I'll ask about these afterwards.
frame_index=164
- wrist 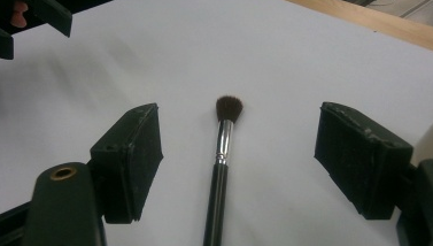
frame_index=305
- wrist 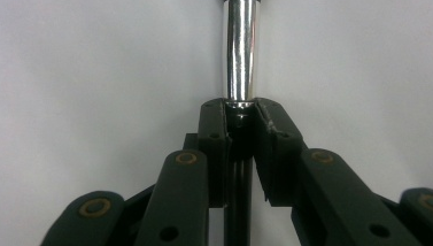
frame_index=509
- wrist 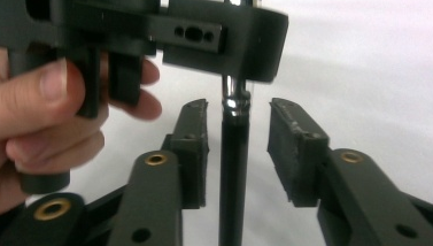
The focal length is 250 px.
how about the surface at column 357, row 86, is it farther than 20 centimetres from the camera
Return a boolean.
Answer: false
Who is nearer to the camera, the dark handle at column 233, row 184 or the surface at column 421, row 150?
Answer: the dark handle at column 233, row 184
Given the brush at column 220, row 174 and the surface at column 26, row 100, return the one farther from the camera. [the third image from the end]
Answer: the surface at column 26, row 100
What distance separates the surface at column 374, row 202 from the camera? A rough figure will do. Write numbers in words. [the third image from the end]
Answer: eight centimetres
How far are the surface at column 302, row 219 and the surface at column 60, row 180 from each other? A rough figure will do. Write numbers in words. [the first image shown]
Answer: fifteen centimetres
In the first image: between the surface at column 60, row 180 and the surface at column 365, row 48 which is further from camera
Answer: the surface at column 365, row 48
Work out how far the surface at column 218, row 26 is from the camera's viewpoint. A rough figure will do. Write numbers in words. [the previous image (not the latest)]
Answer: ten centimetres
